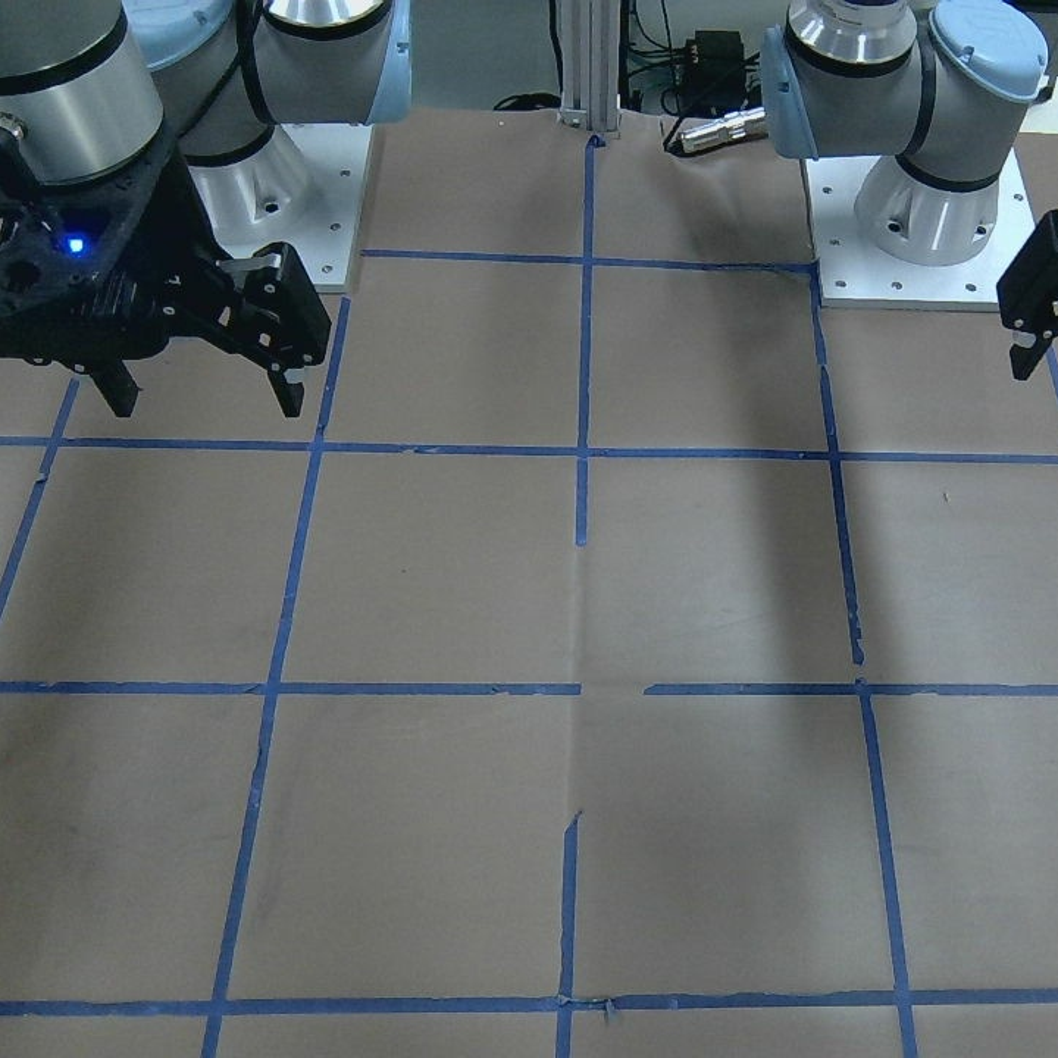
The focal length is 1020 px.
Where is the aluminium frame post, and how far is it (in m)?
(591, 53), 1.108 m
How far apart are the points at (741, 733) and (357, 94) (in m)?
0.67
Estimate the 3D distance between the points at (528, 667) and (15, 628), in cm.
43.2
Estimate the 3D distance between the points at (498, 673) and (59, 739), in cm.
34.7
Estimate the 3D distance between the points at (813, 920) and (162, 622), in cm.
58.7
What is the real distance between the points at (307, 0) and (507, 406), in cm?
38.3
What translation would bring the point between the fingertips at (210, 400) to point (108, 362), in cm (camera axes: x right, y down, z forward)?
-4.3, -1.7, -2.6
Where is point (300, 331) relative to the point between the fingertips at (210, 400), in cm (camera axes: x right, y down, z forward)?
7.1, -2.6, -6.2
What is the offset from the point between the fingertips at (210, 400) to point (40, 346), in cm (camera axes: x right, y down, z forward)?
0.3, 0.0, -16.2
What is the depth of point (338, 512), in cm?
93.0
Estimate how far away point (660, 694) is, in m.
0.86
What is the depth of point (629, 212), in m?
1.14
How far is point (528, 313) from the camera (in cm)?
104.6
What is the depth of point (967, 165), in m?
1.00
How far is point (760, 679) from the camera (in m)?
0.86
